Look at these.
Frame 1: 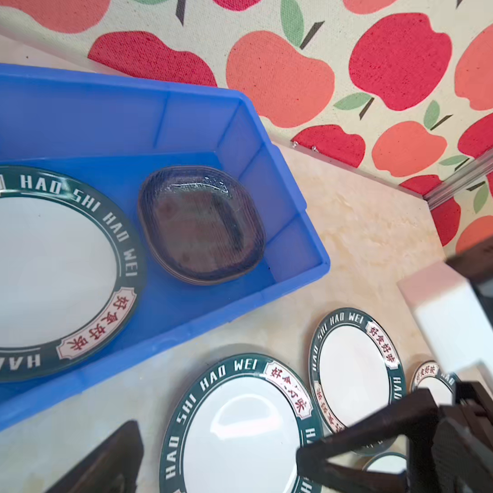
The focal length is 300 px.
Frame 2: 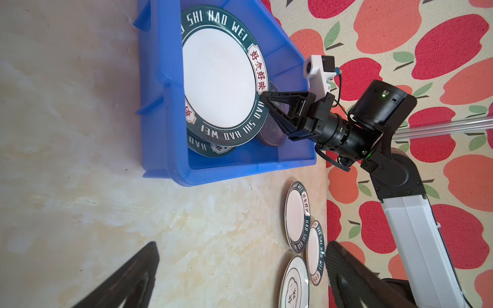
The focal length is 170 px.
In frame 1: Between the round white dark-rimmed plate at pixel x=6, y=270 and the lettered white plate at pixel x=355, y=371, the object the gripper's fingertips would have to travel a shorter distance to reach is the round white dark-rimmed plate.
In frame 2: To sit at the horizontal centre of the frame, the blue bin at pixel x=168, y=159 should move right.
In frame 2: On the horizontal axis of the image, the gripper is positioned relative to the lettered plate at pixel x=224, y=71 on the right.
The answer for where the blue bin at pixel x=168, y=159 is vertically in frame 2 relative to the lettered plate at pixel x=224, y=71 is down.
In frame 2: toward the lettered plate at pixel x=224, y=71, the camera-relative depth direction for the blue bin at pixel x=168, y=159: farther
